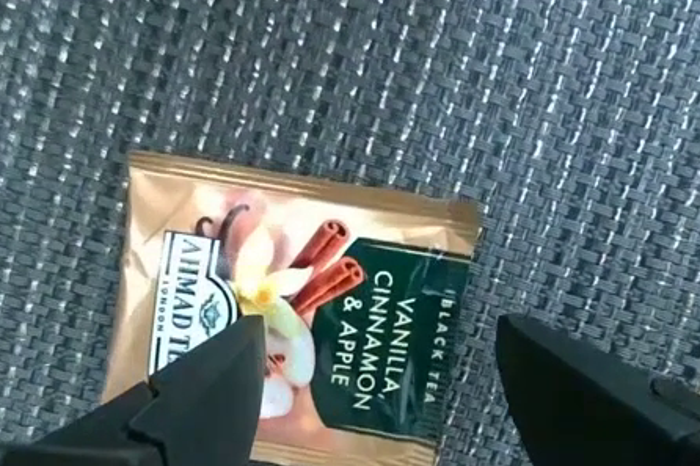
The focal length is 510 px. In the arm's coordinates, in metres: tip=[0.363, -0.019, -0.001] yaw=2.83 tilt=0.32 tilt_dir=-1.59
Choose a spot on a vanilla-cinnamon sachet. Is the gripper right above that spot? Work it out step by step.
Vanilla-cinnamon sachet: pixel (288, 328)
Where the gripper would land: (389, 326)
Gap right in the image ≈ -0.023 m
Gap up in the image ≈ -0.001 m
Image right, in the arm's axes = (cos(yaw), sin(yaw)) = (cos(2.83), sin(2.83)) = (-0.952, 0.307)
Image up, in the arm's axes = (-sin(yaw), cos(yaw)) = (-0.307, -0.952)
Move = gap right × image right + gap up × image up = -0.023 × (-0.952, 0.307) + (-0.001) × (-0.307, -0.952) = (0.022, -0.006) m
Goal = tip + move = (0.363, -0.019) + (0.022, -0.006) = (0.385, -0.025) m
Distance to move = √(0.022² + (-0.006)²) = 0.023 m
Lined up (within 0.02 m)? 0.023 ≥ 0.02, so no
